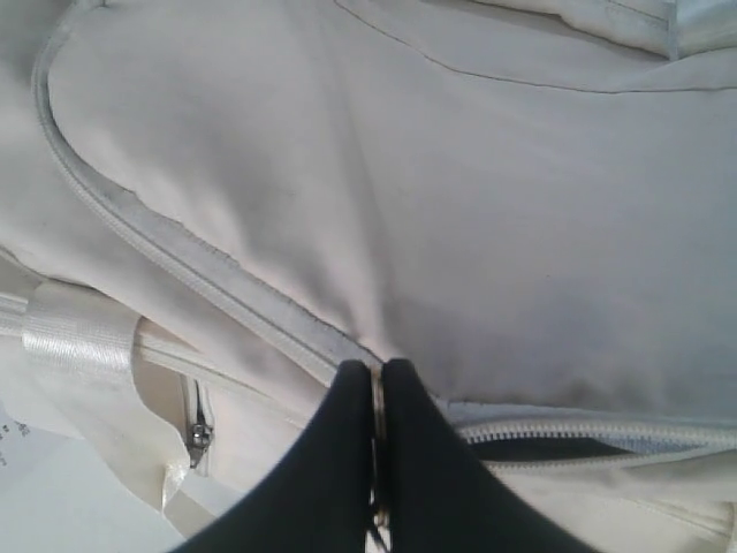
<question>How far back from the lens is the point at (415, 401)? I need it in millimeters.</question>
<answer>Roughly 96 millimeters.</answer>
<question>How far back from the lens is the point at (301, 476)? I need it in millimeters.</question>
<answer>Roughly 75 millimeters.</answer>
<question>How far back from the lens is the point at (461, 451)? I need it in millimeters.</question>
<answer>Roughly 82 millimeters.</answer>
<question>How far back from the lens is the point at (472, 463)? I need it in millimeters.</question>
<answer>Roughly 78 millimeters.</answer>
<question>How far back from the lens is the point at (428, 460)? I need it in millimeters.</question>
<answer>Roughly 79 millimeters.</answer>
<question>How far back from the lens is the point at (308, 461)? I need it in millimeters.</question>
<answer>Roughly 79 millimeters.</answer>
